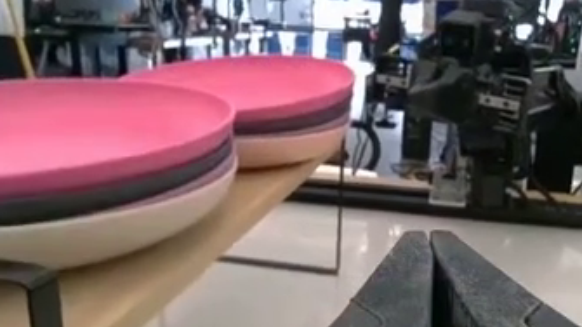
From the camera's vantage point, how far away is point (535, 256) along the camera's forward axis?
60.1 cm

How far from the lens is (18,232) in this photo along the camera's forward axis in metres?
0.21

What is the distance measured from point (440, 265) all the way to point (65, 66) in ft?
14.49

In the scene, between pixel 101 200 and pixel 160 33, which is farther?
pixel 160 33

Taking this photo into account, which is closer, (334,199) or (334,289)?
(334,289)

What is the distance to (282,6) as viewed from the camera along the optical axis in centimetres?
443.0

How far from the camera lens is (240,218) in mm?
314

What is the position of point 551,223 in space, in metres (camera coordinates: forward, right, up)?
(0.694, 0.340, -0.079)

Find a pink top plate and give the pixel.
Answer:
(7,136)

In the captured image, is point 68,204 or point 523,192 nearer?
point 68,204

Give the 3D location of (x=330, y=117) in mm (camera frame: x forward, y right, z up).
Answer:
(413, 30, 34)

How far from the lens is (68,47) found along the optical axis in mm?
4029

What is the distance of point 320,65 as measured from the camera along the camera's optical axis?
0.49 metres

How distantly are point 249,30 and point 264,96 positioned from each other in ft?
13.64

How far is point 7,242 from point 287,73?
0.33m

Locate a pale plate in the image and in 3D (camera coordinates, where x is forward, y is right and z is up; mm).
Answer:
[23,242], at (210, -91, -27)

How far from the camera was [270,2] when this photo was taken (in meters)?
4.47

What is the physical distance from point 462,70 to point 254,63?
21.6cm

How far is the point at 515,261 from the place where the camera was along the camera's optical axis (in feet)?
1.94
